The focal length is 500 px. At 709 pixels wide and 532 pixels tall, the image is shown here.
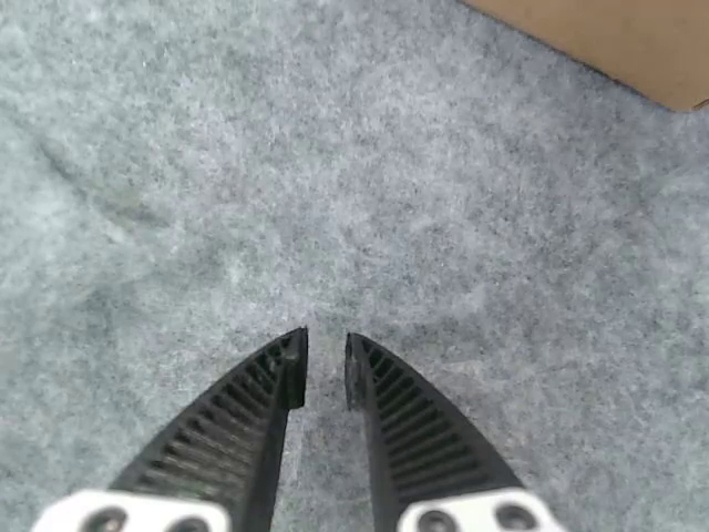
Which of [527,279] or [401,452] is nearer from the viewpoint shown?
[401,452]

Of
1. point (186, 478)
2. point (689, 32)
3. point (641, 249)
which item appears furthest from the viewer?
point (641, 249)

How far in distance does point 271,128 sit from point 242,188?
0.79 inches

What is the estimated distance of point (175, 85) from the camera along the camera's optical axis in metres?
0.146

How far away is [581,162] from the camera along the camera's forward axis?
15.4 cm

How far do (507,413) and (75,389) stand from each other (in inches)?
4.81

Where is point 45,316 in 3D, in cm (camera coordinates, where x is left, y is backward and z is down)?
(8.7, -13.7, 1.3)

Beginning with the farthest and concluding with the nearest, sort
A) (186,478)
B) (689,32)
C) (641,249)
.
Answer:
(641,249)
(689,32)
(186,478)

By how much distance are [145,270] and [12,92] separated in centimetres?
6.2

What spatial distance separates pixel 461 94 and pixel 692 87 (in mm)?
66

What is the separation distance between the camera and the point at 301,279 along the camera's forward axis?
0.146m

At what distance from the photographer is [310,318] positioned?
0.474ft

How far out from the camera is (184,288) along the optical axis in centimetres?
14.4

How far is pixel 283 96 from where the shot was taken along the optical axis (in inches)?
5.85

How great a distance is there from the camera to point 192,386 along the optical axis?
14.2cm

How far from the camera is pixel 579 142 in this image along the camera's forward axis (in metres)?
0.155

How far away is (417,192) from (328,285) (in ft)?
0.126

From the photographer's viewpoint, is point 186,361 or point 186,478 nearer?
point 186,478

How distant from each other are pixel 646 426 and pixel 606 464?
0.017 metres

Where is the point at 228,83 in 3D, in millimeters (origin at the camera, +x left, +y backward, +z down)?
(40, -147, -54)

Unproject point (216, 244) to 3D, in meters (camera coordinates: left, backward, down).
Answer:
(0.043, -0.144, -0.007)

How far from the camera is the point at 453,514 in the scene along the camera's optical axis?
0.076m
